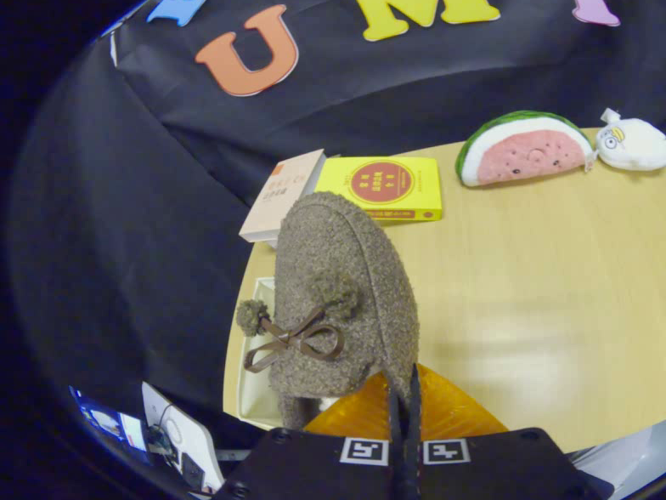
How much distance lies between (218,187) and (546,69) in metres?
1.180

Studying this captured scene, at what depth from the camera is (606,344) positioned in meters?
0.226

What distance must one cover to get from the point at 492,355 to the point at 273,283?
364mm

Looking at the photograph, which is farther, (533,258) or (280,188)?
(280,188)

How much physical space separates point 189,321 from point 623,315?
1.226 meters

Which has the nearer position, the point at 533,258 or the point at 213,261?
the point at 533,258

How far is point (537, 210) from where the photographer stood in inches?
16.01

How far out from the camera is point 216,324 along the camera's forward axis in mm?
989

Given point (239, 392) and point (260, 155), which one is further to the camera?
point (260, 155)

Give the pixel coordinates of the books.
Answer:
[380,187]

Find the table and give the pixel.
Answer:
(585, 301)

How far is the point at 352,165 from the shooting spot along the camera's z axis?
0.600 meters

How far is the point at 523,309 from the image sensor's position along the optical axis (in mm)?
339

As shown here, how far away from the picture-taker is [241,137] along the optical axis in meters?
0.852

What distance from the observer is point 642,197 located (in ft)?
0.880

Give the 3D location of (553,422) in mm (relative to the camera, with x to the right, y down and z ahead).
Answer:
(284, 300, 217)

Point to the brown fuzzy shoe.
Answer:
(343, 292)

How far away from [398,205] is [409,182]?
0.076 m

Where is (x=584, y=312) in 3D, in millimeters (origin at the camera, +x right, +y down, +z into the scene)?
(371, 118, 276)

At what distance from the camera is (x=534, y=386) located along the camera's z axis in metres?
0.267
